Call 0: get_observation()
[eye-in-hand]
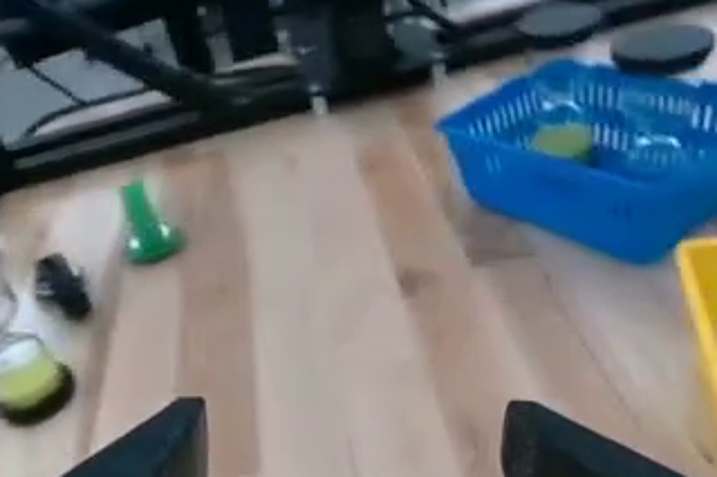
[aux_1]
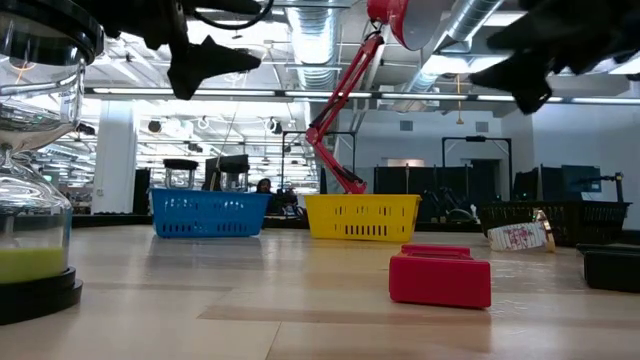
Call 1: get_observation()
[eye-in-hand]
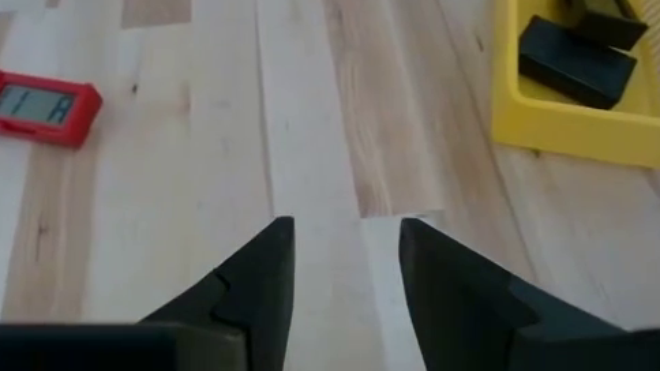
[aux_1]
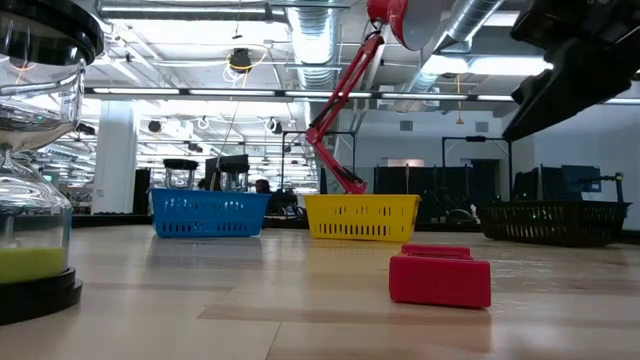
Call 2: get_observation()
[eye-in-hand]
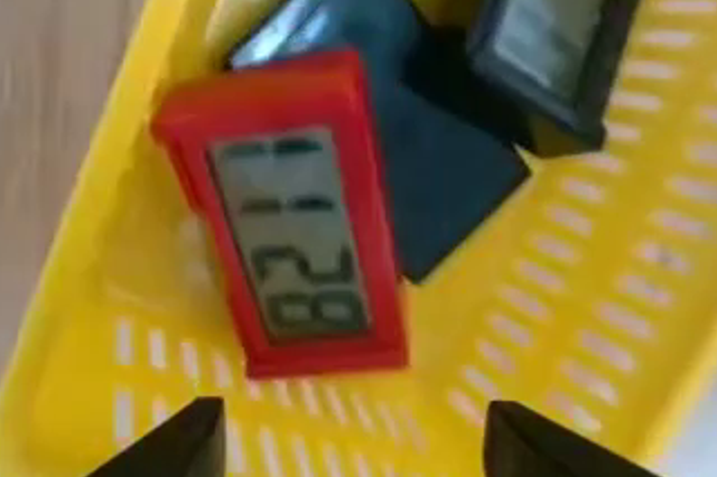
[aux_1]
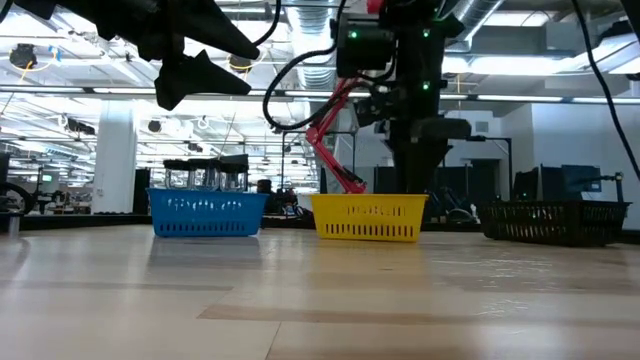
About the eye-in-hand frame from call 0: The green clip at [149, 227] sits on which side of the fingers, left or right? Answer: Left.
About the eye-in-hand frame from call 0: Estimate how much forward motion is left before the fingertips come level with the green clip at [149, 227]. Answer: About 404mm.
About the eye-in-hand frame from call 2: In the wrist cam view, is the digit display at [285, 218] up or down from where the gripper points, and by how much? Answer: Up 25mm.
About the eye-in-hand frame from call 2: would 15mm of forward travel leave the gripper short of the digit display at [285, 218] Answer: Yes.
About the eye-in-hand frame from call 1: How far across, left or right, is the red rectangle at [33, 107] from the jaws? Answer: Left 165mm.
